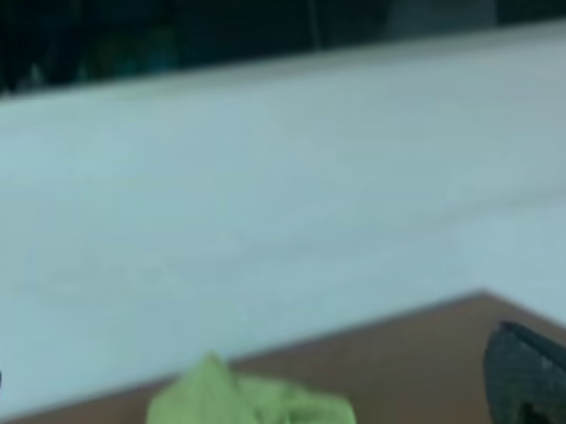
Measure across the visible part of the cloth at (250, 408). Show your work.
Actual size: about 20.2 cm
Endpoints: (148, 408), (351, 408)
Size in pixels = 351 - 148 = 203 px
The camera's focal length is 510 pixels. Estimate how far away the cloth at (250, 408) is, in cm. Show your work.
Distance = focal length * actual size / size in pixels = 510 * 20.2 / 203 = 50.7 cm
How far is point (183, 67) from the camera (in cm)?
68.5
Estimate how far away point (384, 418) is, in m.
0.502
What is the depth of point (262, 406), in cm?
50.7
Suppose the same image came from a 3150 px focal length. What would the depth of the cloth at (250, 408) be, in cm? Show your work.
Distance = focal length * actual size / size in pixels = 3150 * 20.2 / 203 = 313.4 cm
